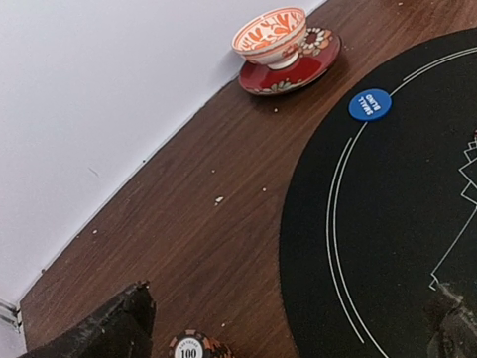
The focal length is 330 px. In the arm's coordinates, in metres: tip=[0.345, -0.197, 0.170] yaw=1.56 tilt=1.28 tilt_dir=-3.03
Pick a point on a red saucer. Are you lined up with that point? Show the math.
Red saucer: pixel (321, 45)
Going straight down, the gripper lands: below the picture
Offset right in the picture ≈ -0.002 m
Offset up in the picture ≈ 0.415 m
Picture right, in the arm's axes = (cos(yaw), sin(yaw)) = (cos(1.56), sin(1.56)) = (0.011, 1.000)
Picture up, in the arm's axes = (-sin(yaw), cos(yaw)) = (-1.000, 0.011)
Move = offset right × picture right + offset up × picture up = -0.002 × (0.011, 1.000) + 0.415 × (-1.000, 0.011) = (-0.415, 0.003) m
New position = tip + move = (0.345, -0.197) + (-0.415, 0.003) = (-0.070, -0.194) m
Length of the move = √((-0.415)² + 0.003²) = 0.415 m
Lined up (within 0.02 m)? 0.415 ≥ 0.02, so no
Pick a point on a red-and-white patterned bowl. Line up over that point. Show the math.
Red-and-white patterned bowl: pixel (264, 48)
Going straight down, the gripper lands: below the picture
Offset right in the picture ≈ -0.068 m
Offset up in the picture ≈ 0.356 m
Picture right, in the arm's axes = (cos(yaw), sin(yaw)) = (cos(1.56), sin(1.56)) = (0.011, 1.000)
Picture up, in the arm's axes = (-sin(yaw), cos(yaw)) = (-1.000, 0.011)
Move = offset right × picture right + offset up × picture up = -0.068 × (0.011, 1.000) + 0.356 × (-1.000, 0.011) = (-0.357, -0.064) m
New position = tip + move = (0.345, -0.197) + (-0.357, -0.064) = (-0.012, -0.261) m
Length of the move = √((-0.357)² + (-0.064)²) = 0.363 m
Lined up to begin with (within 0.02 m)? 0.363 ≥ 0.02, so no
